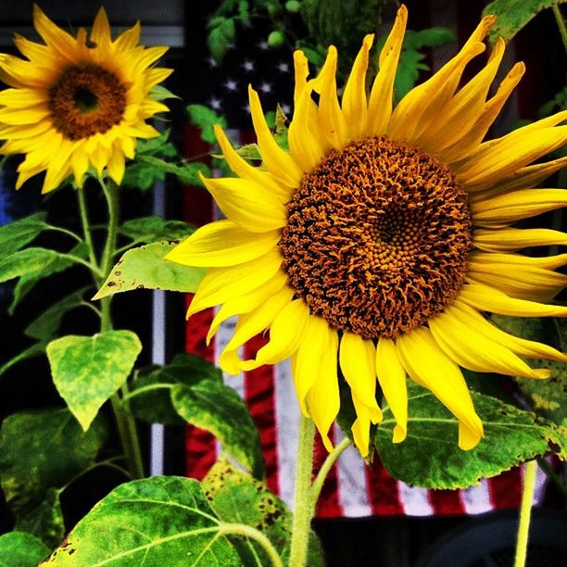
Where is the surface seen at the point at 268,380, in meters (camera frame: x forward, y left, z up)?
(1.15, 0.03, -0.18)

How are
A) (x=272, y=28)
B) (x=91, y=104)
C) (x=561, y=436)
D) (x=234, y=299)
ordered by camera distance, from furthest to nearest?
1. (x=272, y=28)
2. (x=91, y=104)
3. (x=561, y=436)
4. (x=234, y=299)

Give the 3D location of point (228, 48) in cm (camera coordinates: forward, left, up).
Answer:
(110, 10, 42)

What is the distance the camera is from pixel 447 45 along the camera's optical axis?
1146mm

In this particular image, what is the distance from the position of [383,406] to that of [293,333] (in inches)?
7.9

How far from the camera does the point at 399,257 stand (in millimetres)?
385

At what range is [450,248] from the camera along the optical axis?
0.39 m

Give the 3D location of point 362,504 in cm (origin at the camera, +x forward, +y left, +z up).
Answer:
(112, -14, -40)

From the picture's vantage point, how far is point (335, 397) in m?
0.36

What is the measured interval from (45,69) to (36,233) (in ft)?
0.57

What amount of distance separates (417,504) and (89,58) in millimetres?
896

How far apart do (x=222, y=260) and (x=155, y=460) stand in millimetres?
918

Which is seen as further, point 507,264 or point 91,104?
point 91,104

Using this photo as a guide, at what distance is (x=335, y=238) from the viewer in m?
0.37

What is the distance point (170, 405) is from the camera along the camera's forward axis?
0.75 meters

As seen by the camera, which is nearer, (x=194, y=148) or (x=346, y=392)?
(x=346, y=392)

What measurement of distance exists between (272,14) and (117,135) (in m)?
0.33

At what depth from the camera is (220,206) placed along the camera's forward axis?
1.11 feet

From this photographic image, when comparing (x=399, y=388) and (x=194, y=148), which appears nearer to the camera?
(x=399, y=388)

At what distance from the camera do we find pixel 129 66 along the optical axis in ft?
2.12

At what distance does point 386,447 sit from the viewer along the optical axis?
0.47 meters

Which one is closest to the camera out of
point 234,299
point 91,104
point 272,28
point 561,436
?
point 234,299

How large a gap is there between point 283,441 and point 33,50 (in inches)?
31.1
